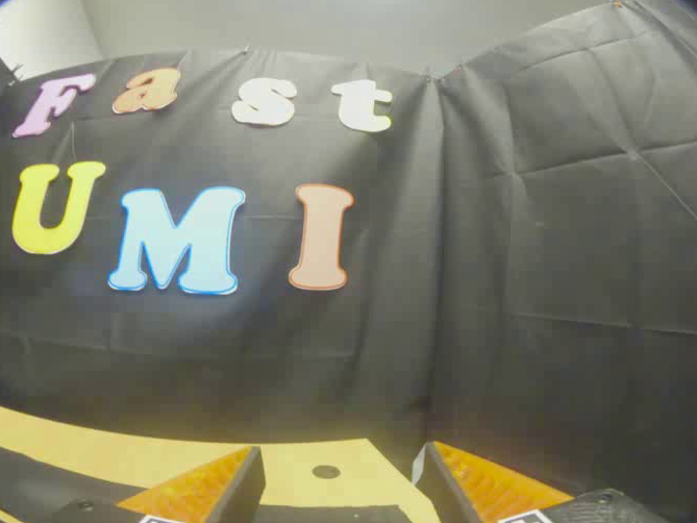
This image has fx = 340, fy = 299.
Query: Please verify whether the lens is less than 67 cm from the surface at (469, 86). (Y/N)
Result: N
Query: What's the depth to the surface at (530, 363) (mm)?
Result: 634
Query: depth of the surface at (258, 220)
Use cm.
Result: 83.0
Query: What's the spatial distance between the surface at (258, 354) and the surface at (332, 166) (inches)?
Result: 24.6
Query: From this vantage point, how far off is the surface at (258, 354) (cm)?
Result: 78.9
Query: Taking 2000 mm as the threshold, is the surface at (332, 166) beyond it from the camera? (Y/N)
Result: N
